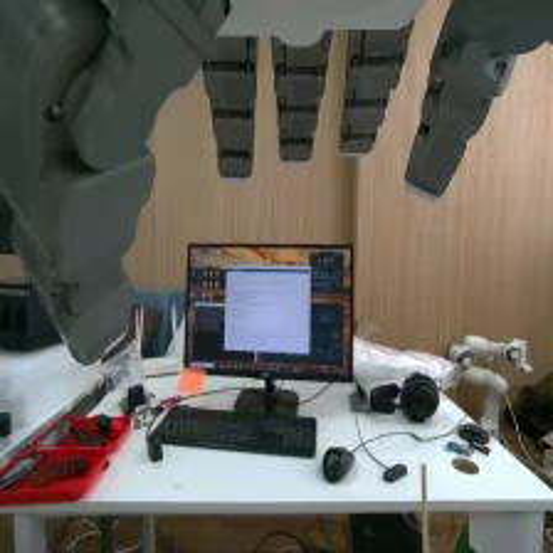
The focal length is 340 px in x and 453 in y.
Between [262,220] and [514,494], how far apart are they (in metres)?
2.258

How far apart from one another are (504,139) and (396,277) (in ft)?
4.043

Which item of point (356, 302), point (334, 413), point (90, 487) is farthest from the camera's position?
point (356, 302)

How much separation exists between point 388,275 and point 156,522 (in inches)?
76.96

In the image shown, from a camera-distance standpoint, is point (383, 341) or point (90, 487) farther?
point (383, 341)

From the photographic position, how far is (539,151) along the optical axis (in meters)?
2.689

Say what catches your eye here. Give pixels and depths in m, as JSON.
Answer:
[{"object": "monitor", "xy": [270, 312], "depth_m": 1.073}, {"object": "gently lit wall", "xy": [295, 203], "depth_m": 2.779}]

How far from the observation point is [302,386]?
1.231m

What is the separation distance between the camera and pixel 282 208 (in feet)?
9.112

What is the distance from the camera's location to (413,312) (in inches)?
103.11

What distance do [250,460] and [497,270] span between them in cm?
262.9

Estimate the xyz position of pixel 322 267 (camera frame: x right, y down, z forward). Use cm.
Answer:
(13.2, -1.8, 106.7)

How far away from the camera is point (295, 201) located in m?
2.778

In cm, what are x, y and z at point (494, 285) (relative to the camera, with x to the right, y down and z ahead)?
(172.3, 6.0, 269.3)

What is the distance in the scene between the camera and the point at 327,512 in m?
0.699

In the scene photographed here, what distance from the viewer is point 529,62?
8.853 ft

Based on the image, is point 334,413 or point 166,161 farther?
point 166,161

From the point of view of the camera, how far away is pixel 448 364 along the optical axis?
3.862 feet
